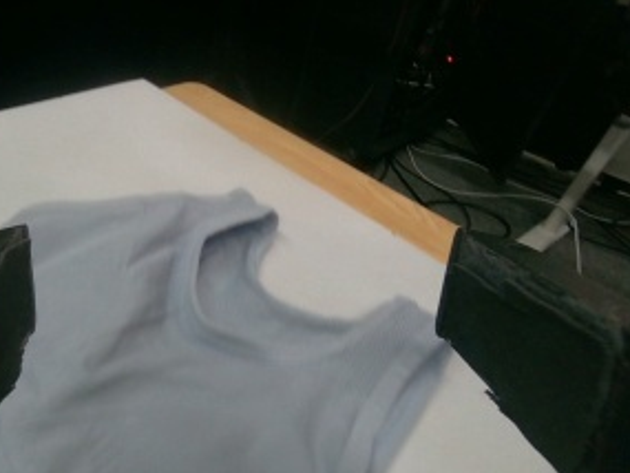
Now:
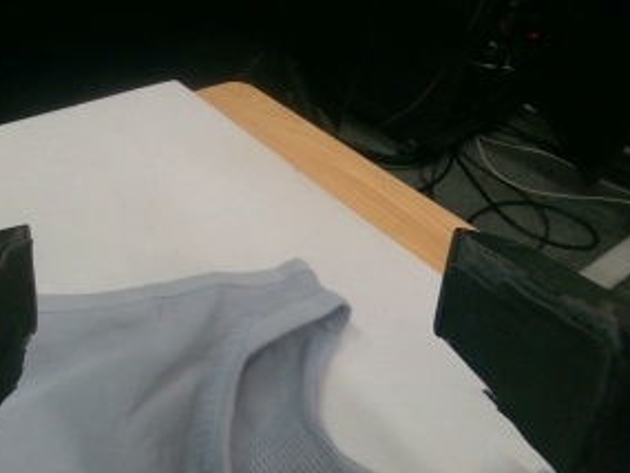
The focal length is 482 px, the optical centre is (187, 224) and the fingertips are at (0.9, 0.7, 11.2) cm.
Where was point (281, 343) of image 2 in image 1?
[230, 243]
